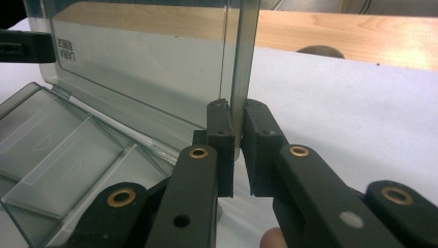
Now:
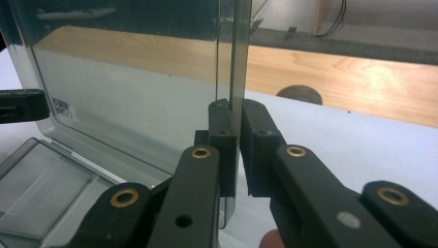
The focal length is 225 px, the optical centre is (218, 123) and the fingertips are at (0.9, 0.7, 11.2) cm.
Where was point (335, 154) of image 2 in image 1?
[360, 107]
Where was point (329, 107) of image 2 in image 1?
[353, 61]
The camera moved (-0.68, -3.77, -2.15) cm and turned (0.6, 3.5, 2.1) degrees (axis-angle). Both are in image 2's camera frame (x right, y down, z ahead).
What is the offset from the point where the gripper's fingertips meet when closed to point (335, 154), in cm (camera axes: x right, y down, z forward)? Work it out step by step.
Same point in image 1: (360, 107)
Lens distortion: small
With the camera's turn undone = (360, 107) rotated by (-0.6, -3.5, -2.1) degrees = (341, 105)
Shift in y = 105 - 154 = -49 px
Pixels from centre = 105 - 123 = -18 px
Depth = (focal length * move down - pixels from centre * move ahead) / shift = (225 * (-3.77) - (-18) * (-2.15)) / (-49) = (-848.25 - 38.7) / (-49) = -886.95 / (-49) = 18.1 cm
Right of the camera = (x - centre x) * depth / focal length = (335 - 218) * 18.1 / 225 = 9.4 cm
Down from the camera = (y - centre y) * depth / focal length = (154 - 123) * 18.1 / 225 = 2.5 cm
From the fingertips = (right, down, depth) - fingertips = (9.4, 2.5, 18.1) - (0.9, 0.7, 11.2) = (8.5, 1.8, 6.9) cm
Between the fingers? no
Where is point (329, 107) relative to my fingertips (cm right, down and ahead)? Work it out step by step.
Same point in image 1: (353, 61)
Lens distortion: small
With the camera's turn undone = (353, 61) rotated by (-0.6, -3.5, -2.1) degrees = (332, 61)
Shift in y = 61 - 107 = -46 px
Pixels from centre = 61 - 123 = -62 px
Depth = (focal length * move down - pixels from centre * move ahead) / shift = (225 * (-3.77) - (-62) * (-2.15)) / (-46) = (-848.25 - 133.3) / (-46) = -981.55 / (-46) = 21.3 cm
Right of the camera = (x - centre x) * depth / focal length = (329 - 218) * 21.3 / 225 = 10.5 cm
Down from the camera = (y - centre y) * depth / focal length = (107 - 123) * 21.3 / 225 = -1.5 cm
From the fingertips = (right, down, depth) - fingertips = (10.5, -1.5, 21.3) - (0.9, 0.7, 11.2) = (9.6, -2.2, 10.1) cm
Between the fingers? no
